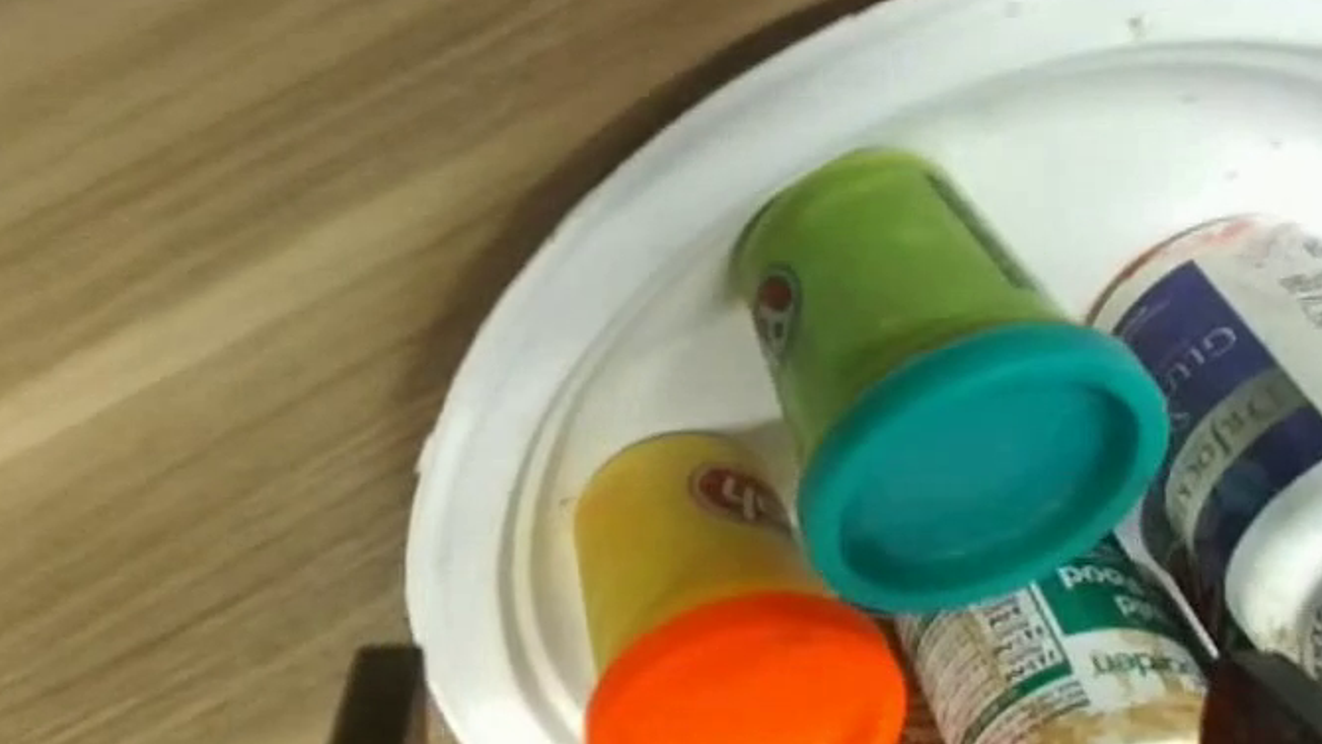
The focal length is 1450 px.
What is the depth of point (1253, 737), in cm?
14.7
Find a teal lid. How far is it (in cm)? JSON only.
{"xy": [981, 468], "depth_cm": 19.7}
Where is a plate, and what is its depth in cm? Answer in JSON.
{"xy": [1165, 79], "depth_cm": 21.2}
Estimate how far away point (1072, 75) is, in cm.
20.6
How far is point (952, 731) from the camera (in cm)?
24.1
